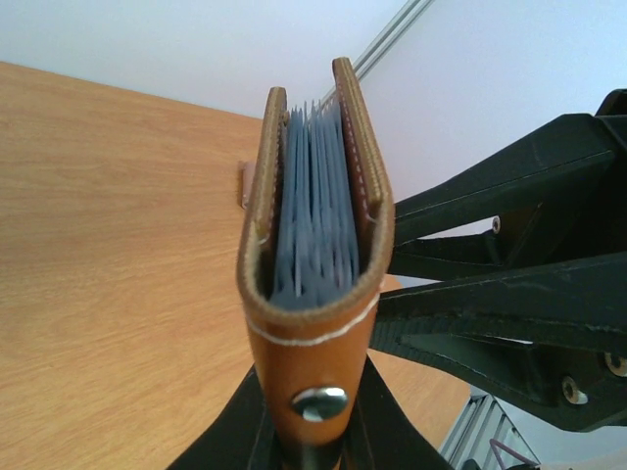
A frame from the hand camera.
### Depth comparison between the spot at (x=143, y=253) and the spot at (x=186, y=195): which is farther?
spot at (x=186, y=195)

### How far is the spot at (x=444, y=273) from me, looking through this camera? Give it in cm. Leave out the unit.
13.8

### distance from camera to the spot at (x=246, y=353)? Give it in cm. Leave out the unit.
44.9

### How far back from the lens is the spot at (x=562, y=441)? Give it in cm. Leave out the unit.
71.3

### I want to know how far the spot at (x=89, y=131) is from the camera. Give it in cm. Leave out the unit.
49.4

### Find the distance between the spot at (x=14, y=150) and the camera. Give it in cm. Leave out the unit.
40.8

